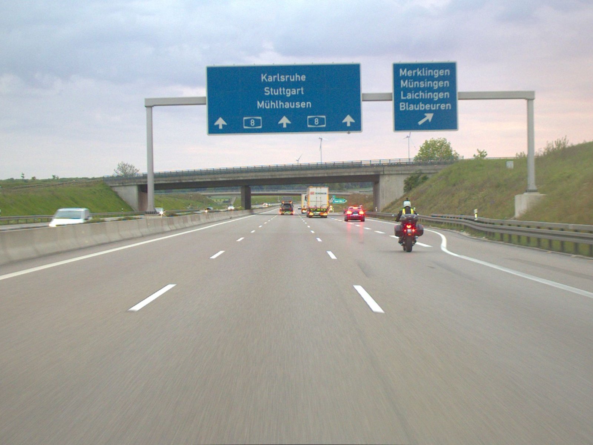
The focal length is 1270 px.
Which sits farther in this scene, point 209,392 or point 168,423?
point 209,392

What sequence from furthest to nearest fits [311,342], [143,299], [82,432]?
[143,299] > [311,342] > [82,432]

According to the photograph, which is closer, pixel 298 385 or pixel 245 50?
pixel 298 385

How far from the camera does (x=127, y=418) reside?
9.02 metres

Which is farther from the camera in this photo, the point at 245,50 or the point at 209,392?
the point at 245,50

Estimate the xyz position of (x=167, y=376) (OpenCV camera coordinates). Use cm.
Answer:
(-113, 135, 1118)

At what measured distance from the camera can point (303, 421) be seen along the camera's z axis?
8908 mm

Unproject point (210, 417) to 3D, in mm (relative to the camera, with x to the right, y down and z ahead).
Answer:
(-614, 1376, 9040)

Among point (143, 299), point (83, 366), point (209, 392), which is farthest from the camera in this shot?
point (143, 299)

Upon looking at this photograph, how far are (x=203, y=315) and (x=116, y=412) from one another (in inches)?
318

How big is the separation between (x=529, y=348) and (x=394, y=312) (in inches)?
178

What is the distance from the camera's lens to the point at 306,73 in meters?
74.5

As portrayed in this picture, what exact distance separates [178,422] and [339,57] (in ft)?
218

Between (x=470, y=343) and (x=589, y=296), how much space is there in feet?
25.8

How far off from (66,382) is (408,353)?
12.6ft

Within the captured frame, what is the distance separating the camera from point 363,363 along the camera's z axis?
39.8 ft

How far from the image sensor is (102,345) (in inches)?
532

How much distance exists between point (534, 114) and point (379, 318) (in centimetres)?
5887

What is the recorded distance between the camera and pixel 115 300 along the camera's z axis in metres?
19.5

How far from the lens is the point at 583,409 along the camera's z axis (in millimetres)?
9606

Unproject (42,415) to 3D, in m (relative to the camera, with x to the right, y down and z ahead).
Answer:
(-1.81, 1.37, 9.07)

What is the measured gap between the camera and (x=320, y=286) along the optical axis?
23.2 metres

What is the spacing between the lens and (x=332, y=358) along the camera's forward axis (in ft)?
41.2
